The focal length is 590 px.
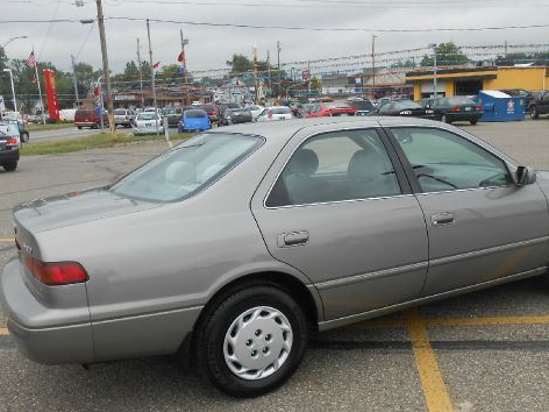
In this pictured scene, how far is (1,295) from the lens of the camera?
3305 millimetres

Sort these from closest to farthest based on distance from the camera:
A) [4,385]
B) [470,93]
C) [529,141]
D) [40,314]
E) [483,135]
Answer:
[40,314] < [4,385] < [529,141] < [483,135] < [470,93]

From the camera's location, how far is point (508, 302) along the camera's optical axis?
4408 mm

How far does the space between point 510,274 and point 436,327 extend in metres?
0.64

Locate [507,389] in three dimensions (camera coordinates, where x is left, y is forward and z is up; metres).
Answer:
(-1.27, 3.12, -1.00)

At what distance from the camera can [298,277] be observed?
3.16 m

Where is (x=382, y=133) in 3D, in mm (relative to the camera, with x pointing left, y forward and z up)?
(-689, 3744, 464)

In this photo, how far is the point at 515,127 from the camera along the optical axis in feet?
85.5

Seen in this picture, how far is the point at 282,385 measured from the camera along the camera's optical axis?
3276 millimetres

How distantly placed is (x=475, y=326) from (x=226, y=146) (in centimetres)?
211

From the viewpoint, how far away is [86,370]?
3645 mm

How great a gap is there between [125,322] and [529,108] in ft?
115

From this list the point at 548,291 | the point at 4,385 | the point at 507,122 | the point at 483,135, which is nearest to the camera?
the point at 4,385

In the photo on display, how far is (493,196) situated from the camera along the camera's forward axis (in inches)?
153

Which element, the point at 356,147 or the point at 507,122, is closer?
the point at 356,147

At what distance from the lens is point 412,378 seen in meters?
3.31

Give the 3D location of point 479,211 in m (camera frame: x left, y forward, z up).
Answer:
(-1.34, 3.77, -0.03)

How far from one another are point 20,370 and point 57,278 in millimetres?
1308

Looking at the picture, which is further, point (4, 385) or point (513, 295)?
point (513, 295)

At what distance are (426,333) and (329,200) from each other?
128 cm

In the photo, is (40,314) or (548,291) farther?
(548,291)

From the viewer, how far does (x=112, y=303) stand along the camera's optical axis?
2794mm

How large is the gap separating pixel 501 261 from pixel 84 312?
269cm
